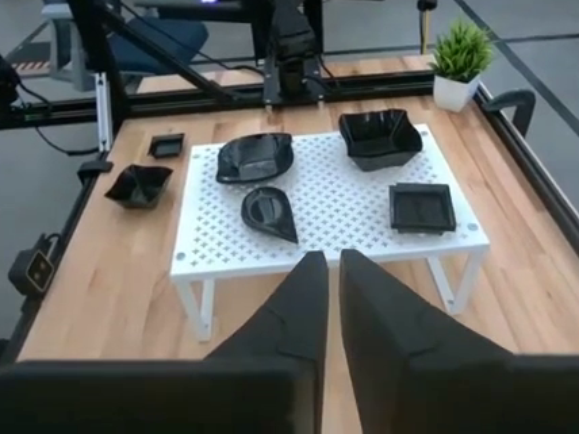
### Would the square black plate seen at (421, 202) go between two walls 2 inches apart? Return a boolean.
False

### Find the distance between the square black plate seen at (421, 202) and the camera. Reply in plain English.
Around 18.1 inches.

